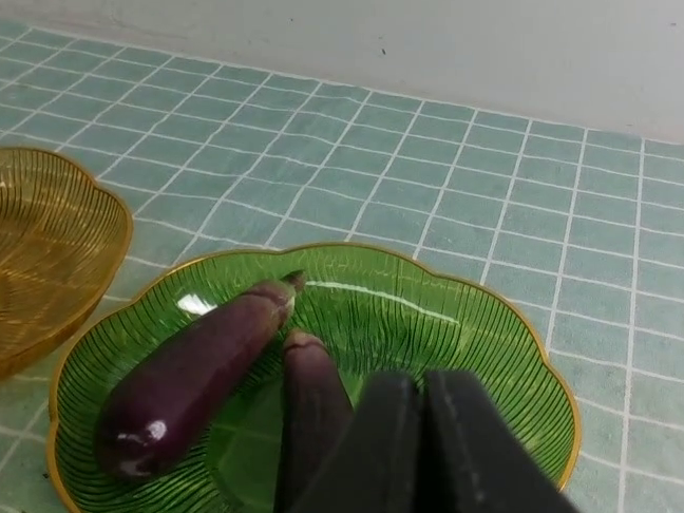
1. Would shoving the slim dark purple eggplant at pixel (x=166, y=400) leftward bring it closer to the middle of the picture?
No.
2. Which way should the wrist camera pan, right or left, to push the slim dark purple eggplant out of the image soonest?
Right.
